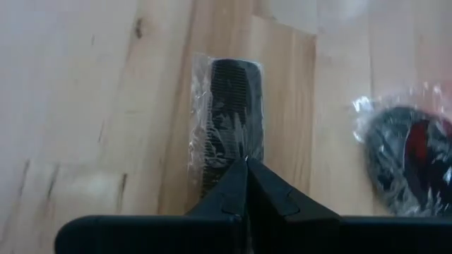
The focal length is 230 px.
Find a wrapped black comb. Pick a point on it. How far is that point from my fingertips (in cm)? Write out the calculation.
Where the fingertips would meet: pixel (248, 169), depth ≈ 11.0 cm
Wrapped black comb: pixel (229, 121), depth ≈ 10.6 cm
Forward = object depth - fingertip depth = 10.6 - 11.0 = -0.4 cm
Right of the fingertips ≈ -0.9 cm
Down from the fingertips ≈ -2.3 cm
Total distance = sqrt(forward^2 + right^2 + down^2) = sqrt((-0.4)^2 + (-0.9)^2 + (-2.3)^2) = 2.5 cm
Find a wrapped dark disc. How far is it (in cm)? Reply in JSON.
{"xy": [409, 158], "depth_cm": 12.5}
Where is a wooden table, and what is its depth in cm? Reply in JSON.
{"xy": [85, 105], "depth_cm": 8.9}
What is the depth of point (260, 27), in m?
0.12
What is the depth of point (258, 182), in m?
0.08
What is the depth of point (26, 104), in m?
0.08
